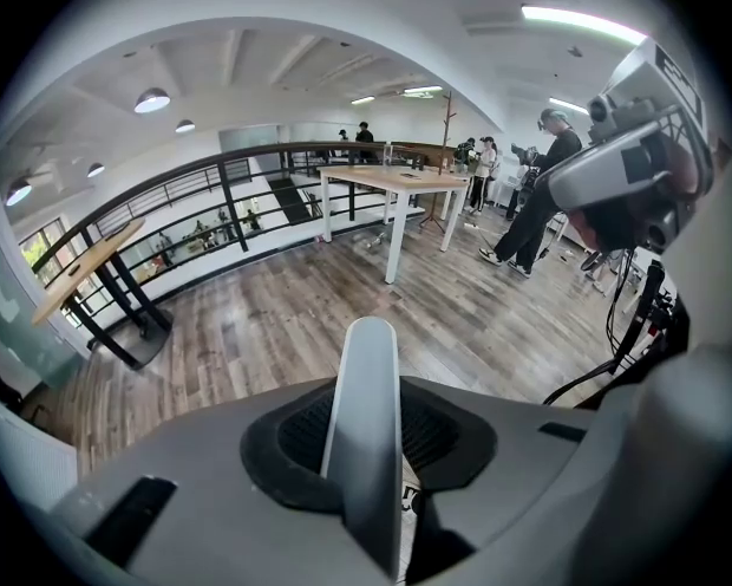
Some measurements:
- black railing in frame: Yep
